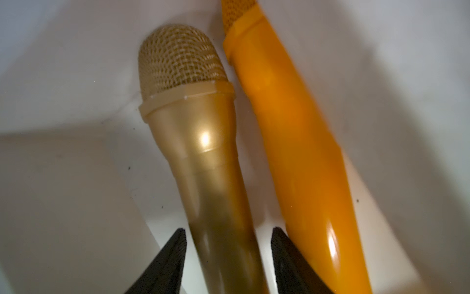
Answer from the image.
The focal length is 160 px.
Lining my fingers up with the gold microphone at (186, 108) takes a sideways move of 0.02 m to the left.
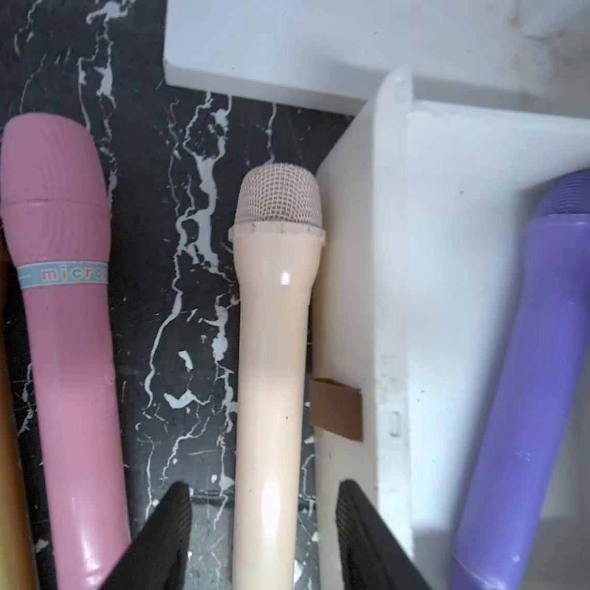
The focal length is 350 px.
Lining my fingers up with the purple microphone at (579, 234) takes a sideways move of 0.16 m to the right.
